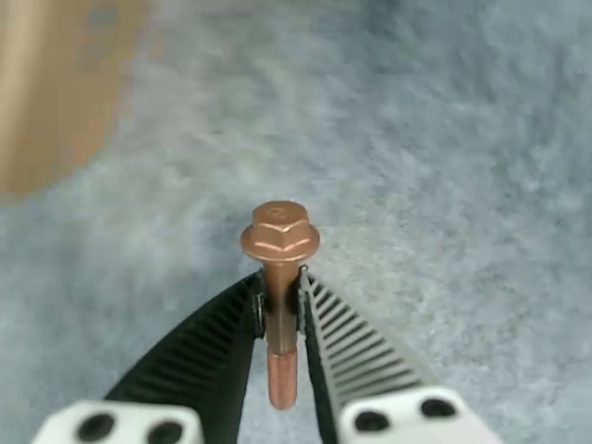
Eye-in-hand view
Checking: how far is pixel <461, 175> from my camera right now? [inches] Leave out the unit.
5.3
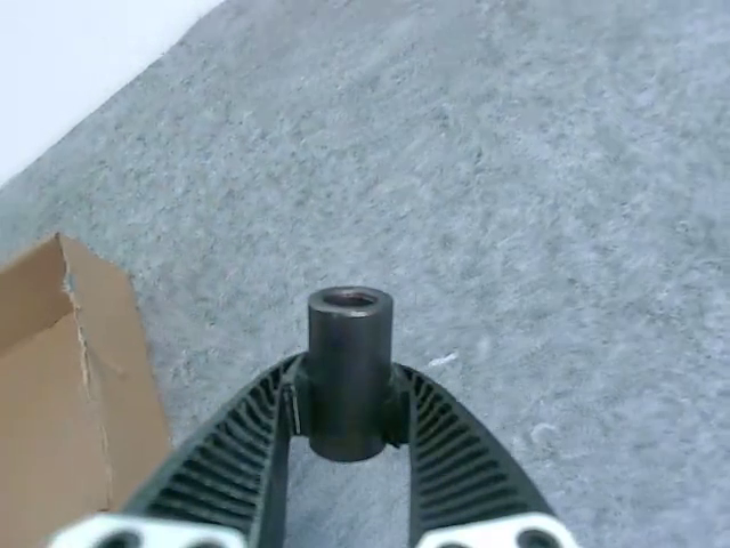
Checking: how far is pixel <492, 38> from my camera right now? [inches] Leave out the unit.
11.5
